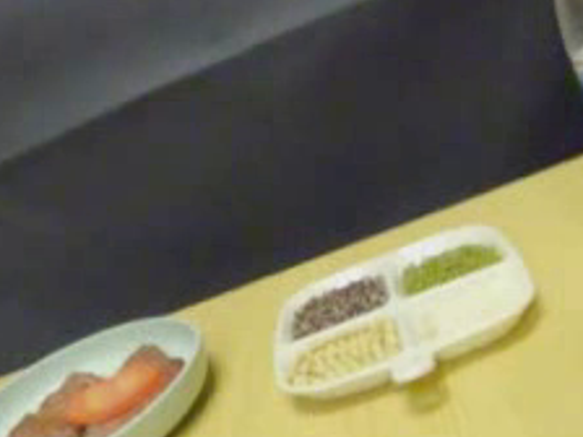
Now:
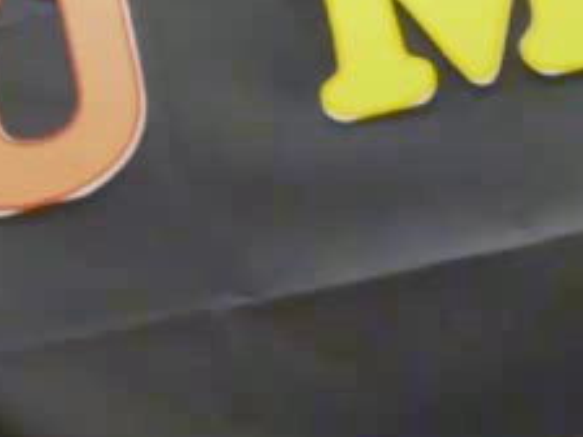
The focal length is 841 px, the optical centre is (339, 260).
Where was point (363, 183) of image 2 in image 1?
[54, 36]
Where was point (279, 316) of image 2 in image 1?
out of view
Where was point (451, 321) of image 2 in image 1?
[161, 158]
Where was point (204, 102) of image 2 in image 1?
out of view
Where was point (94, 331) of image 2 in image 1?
out of view
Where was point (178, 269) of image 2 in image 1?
out of view
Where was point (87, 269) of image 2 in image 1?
out of view
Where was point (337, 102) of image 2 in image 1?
out of view
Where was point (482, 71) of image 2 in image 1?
out of view
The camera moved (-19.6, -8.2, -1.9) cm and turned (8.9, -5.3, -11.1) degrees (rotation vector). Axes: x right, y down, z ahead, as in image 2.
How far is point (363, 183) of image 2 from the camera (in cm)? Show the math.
Same point in image 1: (54, 36)
Lens distortion: too large to triangulate
Depth ≈ 83.1 cm
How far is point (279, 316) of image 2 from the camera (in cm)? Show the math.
Same point in image 1: out of view, so can't triangulate
Depth ≈ 84.3 cm
